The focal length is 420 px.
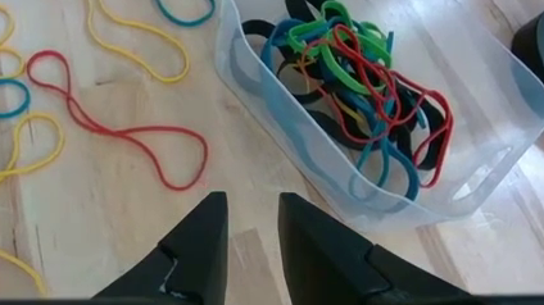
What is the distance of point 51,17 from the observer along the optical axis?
11.03 inches

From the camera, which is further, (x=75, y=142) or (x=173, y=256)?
(x=75, y=142)

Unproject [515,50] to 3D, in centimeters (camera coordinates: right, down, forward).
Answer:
(22.5, -9.5, 41.4)

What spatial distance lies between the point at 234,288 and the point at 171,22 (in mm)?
199

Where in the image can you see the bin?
(493, 62)

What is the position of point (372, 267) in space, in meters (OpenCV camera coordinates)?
(0.016, 0.019, 0.071)

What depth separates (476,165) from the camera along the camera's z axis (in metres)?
0.351

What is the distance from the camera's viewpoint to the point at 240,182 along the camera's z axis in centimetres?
28.0

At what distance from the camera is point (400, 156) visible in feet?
0.959

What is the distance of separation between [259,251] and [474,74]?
26.1 cm

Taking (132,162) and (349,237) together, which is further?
(132,162)

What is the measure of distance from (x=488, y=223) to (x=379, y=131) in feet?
0.388

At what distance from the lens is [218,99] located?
0.299m

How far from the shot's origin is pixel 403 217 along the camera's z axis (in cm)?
25.9

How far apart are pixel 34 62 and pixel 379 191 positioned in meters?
0.235

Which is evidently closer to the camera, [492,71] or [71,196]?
[71,196]

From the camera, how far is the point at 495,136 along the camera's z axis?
0.371 m

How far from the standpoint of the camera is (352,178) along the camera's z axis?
25.4 cm
